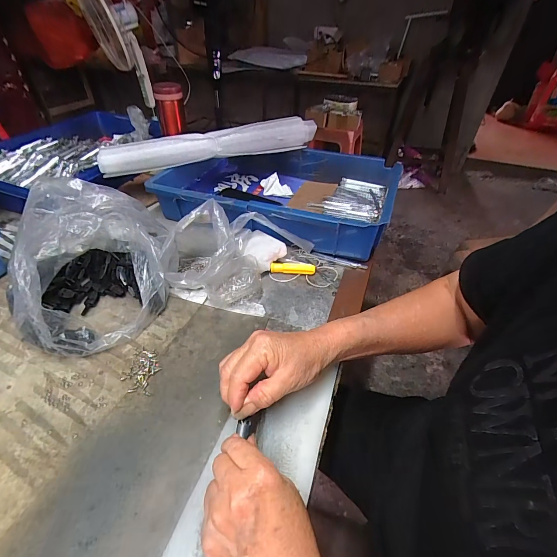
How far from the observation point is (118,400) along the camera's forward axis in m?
0.331

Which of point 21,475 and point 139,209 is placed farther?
point 139,209

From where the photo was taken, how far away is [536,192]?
176.3 centimetres

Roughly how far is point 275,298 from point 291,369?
0.178 m

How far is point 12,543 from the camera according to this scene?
0.241 metres

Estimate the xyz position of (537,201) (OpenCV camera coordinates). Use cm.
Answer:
(141.9, -42.2, 173.2)

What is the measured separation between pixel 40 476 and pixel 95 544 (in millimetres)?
85

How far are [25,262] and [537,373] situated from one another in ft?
1.545

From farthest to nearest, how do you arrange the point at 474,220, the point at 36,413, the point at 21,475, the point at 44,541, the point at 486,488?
the point at 474,220
the point at 36,413
the point at 21,475
the point at 44,541
the point at 486,488

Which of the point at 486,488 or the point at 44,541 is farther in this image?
the point at 44,541

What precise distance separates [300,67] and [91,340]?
1.590 m

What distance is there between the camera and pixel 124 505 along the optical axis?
26.2cm

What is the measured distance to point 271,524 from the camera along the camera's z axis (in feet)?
0.682

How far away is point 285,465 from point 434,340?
20.1cm

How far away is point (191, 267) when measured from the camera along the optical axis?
1.628 ft

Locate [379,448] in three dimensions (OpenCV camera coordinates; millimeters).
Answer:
(126, 210, 387)

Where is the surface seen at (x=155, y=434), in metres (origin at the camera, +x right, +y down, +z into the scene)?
(-0.122, 0.155, 0.306)

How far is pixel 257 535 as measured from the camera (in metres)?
0.205

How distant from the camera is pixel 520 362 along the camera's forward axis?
0.702 feet

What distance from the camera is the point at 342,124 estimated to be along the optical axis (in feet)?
4.739

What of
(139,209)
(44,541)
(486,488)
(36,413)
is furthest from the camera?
(139,209)

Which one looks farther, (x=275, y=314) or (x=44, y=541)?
(x=275, y=314)

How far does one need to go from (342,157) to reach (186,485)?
0.606 meters
